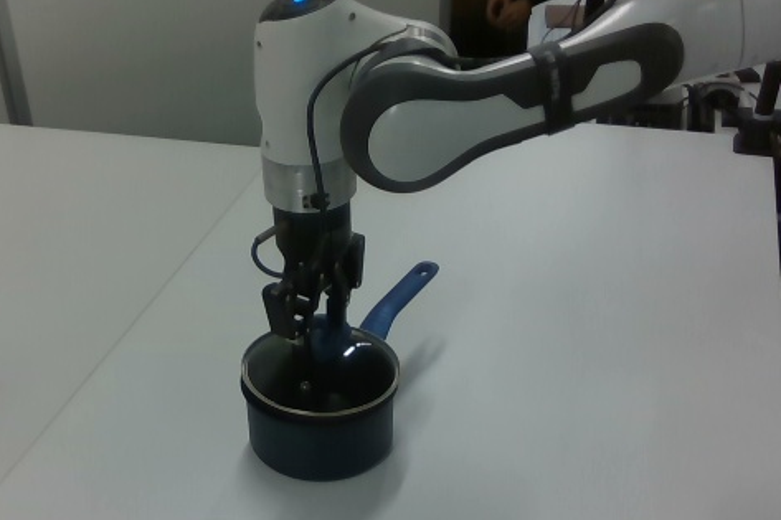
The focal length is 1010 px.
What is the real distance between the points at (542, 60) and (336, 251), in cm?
26.9
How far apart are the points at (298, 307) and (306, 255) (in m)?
0.067
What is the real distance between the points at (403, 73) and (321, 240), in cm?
20.5
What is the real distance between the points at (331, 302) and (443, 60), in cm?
31.0
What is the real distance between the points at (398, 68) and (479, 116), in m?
0.072
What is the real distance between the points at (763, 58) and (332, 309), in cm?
45.0
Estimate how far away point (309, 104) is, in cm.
84.8
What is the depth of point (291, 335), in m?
0.984
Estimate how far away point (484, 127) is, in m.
0.770
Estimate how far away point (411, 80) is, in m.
0.759
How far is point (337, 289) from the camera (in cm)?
102.4
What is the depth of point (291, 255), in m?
0.953
